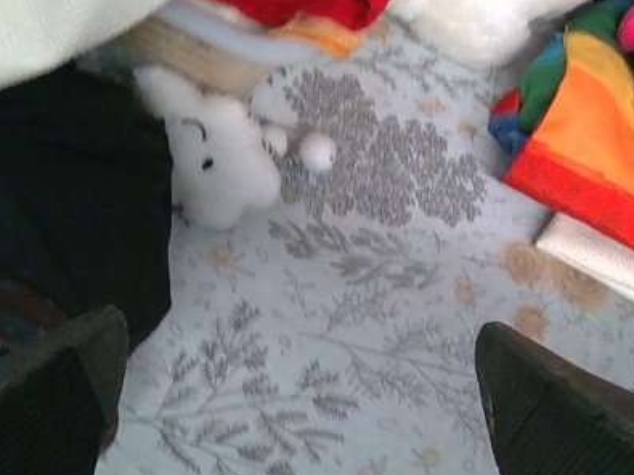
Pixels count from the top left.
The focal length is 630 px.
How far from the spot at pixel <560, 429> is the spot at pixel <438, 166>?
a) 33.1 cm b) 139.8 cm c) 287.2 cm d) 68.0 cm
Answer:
a
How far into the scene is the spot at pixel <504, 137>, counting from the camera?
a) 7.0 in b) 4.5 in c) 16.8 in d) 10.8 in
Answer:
c
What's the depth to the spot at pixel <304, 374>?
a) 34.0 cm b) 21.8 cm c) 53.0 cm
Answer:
a
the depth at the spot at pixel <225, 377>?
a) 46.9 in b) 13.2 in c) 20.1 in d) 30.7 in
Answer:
b
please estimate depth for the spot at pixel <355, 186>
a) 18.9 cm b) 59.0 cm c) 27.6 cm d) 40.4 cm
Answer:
d
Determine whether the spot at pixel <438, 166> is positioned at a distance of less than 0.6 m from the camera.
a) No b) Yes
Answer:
b
